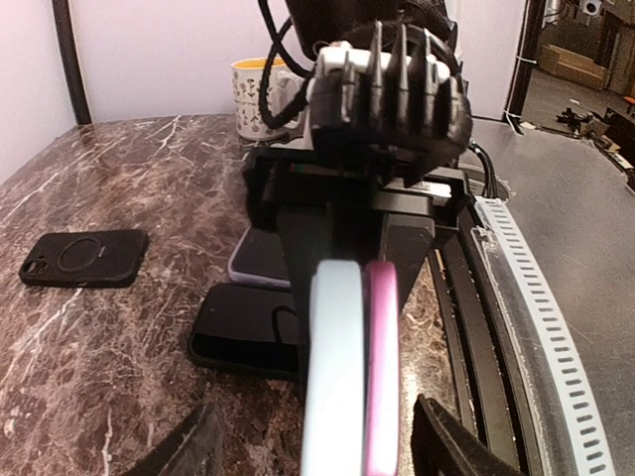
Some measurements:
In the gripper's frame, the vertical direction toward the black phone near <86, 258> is down.
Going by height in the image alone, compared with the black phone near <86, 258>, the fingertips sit lower.
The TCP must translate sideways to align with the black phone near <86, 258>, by 0.227 m left.
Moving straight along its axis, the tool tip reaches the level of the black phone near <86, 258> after 0.195 m.
